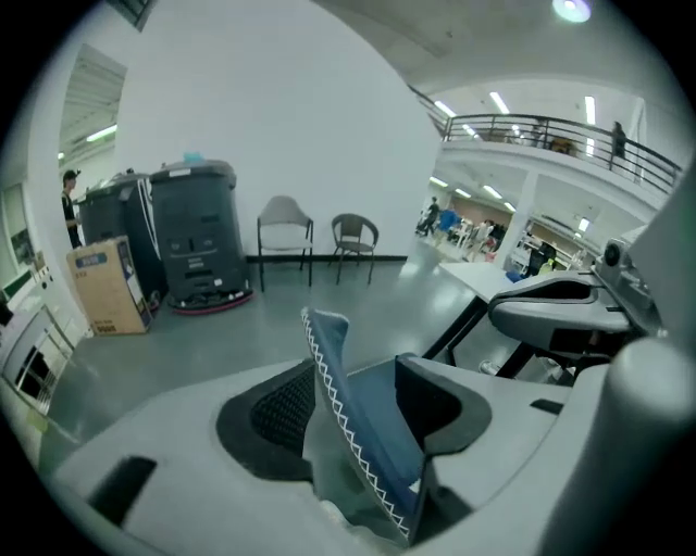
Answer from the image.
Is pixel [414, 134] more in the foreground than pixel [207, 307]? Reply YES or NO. NO
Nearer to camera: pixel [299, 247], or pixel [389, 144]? Pixel [299, 247]
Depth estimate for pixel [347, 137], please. Roughly 149cm
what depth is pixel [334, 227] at Roughly 176cm
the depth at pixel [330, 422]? Roughly 67cm
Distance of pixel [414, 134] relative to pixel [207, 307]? Roughly 302cm
